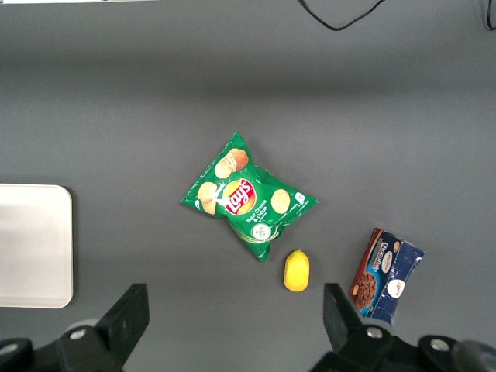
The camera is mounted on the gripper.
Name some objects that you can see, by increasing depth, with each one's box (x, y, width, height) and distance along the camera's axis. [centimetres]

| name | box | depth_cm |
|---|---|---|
| green chip bag | [181, 132, 137, 130] | 55.0 |
| yellow lemon | [284, 250, 26, 42] | 57.5 |

